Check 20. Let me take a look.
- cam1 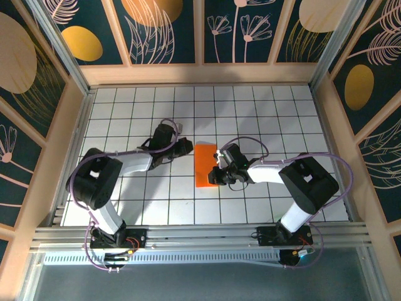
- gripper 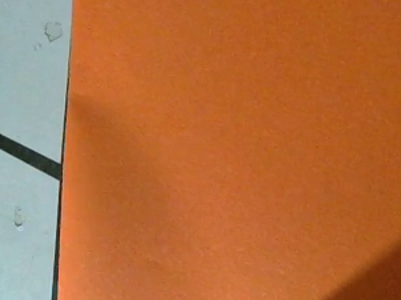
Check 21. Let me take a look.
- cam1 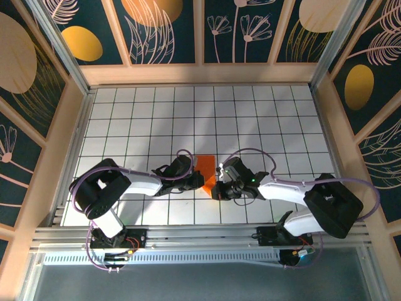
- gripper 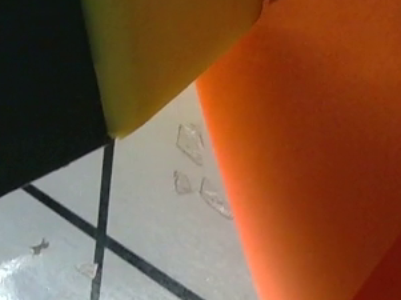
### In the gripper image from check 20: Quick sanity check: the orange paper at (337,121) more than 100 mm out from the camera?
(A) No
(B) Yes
(A) No

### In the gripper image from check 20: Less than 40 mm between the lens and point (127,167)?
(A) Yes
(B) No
(B) No

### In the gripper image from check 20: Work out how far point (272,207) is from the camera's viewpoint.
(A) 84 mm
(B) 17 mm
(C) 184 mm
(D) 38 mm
(A) 84 mm

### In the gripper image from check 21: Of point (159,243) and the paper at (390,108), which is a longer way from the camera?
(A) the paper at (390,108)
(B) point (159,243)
(B) point (159,243)

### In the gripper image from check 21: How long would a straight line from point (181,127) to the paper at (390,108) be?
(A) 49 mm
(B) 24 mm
(A) 49 mm

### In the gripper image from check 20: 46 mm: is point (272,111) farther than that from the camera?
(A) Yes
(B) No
(A) Yes

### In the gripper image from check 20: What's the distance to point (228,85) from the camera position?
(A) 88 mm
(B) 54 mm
(A) 88 mm

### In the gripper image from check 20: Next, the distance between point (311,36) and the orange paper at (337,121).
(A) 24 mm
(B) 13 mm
(B) 13 mm

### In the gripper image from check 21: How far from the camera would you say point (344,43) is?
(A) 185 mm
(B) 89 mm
(B) 89 mm

